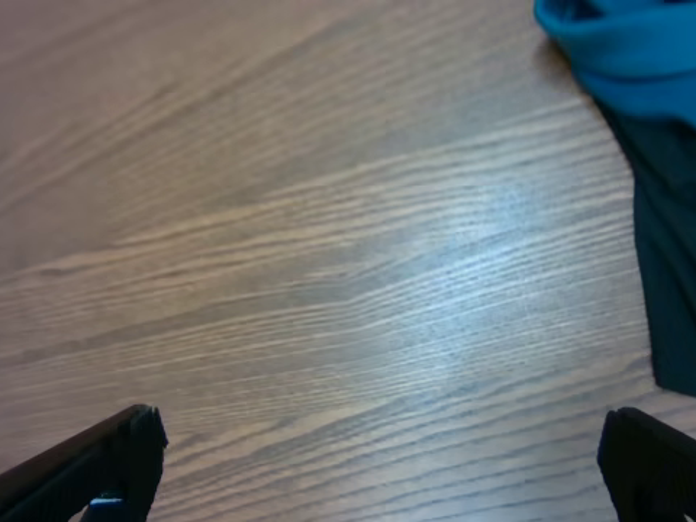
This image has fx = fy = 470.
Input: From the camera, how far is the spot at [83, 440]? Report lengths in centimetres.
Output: 7.8 centimetres
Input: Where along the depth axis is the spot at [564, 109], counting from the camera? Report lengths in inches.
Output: 11.5 inches
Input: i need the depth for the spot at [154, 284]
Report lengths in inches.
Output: 15.1 inches
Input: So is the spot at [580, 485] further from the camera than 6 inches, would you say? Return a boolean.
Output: True
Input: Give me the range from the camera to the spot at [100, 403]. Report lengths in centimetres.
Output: 38.6 centimetres
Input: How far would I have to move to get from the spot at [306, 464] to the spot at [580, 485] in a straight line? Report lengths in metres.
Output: 0.174 metres
